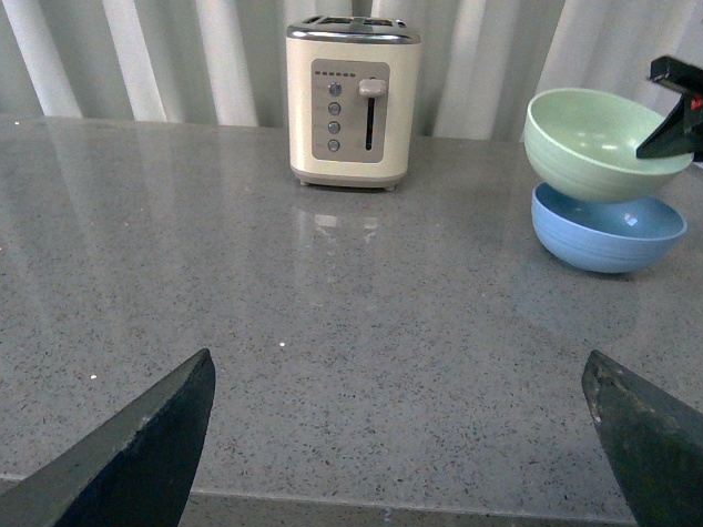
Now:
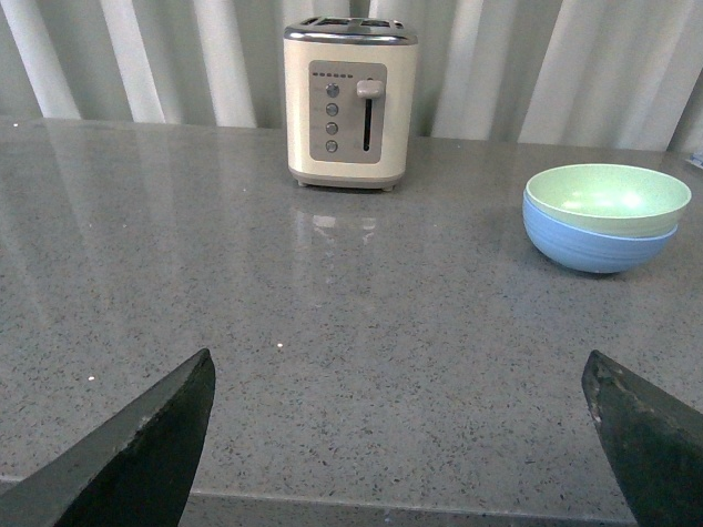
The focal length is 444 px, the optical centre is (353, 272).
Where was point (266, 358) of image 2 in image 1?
[268, 358]
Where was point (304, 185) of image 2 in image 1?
[306, 184]
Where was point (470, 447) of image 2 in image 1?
[473, 447]
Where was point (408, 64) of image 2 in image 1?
[411, 64]
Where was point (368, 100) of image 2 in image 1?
[371, 99]
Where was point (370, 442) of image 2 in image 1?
[373, 441]
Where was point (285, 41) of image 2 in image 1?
[287, 40]
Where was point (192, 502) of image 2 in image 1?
[194, 501]
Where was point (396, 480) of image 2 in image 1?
[399, 480]
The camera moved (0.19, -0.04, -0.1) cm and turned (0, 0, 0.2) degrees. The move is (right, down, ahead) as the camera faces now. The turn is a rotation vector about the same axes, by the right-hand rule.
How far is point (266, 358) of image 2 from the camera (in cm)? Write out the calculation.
Same point in image 1: (268, 358)
Lens distortion: small
Corrected for the turn = (268, 358) rotated by (0, 0, -0.2) degrees = (268, 358)
Parallax in x = 268 − 266 = 2 px, too small to triangulate
Estimated depth ≈ 30.5 cm
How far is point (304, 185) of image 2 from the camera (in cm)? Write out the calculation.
Same point in image 1: (306, 184)
Lens distortion: small
Corrected for the turn = (306, 184) rotated by (0, 0, -0.2) degrees = (306, 184)
Parallax in x = 306 − 304 = 2 px, too small to triangulate
Estimated depth ≈ 57.2 cm
